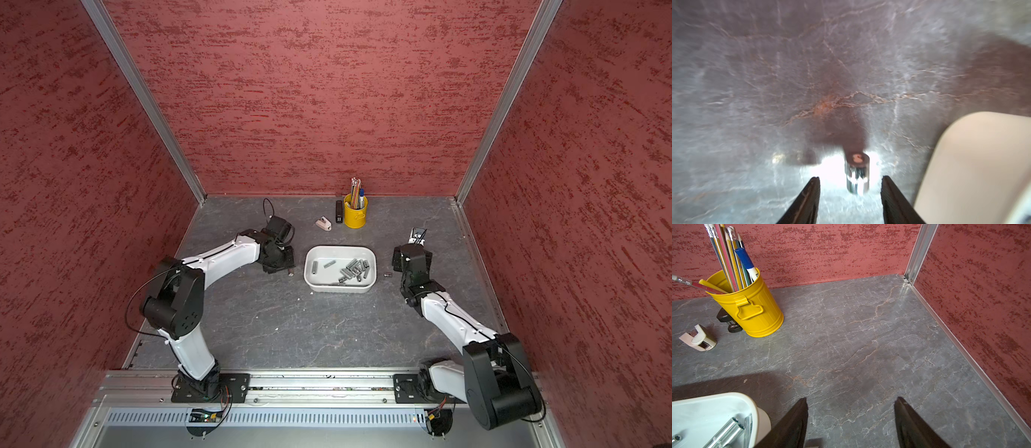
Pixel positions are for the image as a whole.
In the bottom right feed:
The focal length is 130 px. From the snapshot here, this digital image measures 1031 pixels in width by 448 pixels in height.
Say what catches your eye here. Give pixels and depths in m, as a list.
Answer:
- yellow pen cup (755, 315): 0.254 m
- blue-capped marker (748, 263): 0.242 m

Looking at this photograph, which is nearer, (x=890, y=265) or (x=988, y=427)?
(x=988, y=427)

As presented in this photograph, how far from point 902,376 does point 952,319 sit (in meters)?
0.25

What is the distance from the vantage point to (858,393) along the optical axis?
230 mm

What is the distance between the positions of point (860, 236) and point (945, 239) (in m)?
0.24

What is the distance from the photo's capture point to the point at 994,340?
273 millimetres

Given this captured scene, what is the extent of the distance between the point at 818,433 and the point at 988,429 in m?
0.27

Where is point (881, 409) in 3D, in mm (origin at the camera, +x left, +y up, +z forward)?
(-56, -121, 216)

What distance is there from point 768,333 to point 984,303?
1.642ft

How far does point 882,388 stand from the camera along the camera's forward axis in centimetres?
23.4

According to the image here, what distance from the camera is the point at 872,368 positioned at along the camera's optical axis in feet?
0.84

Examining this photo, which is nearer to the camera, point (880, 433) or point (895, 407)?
point (895, 407)

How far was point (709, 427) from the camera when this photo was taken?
0.644ft

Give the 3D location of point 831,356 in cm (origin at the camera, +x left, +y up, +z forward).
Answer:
(3.9, -4.5, 27.2)

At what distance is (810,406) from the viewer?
21.7cm

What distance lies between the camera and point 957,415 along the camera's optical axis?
210mm

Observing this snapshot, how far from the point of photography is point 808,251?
37.6cm

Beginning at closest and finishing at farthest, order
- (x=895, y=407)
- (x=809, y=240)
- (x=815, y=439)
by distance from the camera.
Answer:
(x=895, y=407) < (x=815, y=439) < (x=809, y=240)
